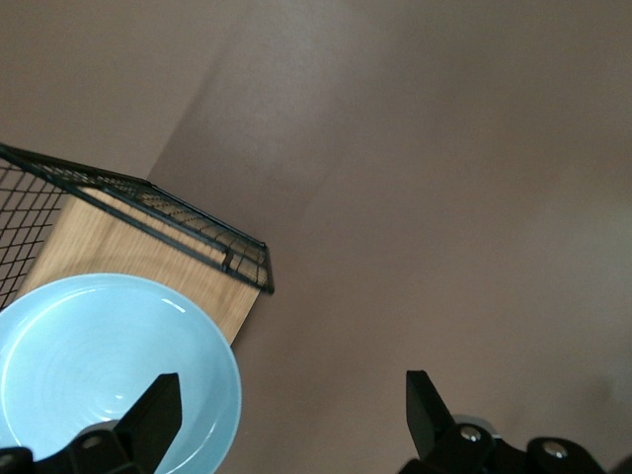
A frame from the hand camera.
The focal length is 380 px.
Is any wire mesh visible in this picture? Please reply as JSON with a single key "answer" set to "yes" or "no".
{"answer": "yes"}
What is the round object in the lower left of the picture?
a light blue plate
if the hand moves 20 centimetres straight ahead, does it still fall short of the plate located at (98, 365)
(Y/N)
N.
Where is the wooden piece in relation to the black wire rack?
The wooden piece is next to the black wire rack, partly behind its edge.
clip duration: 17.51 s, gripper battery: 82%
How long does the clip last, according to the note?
17.51 s
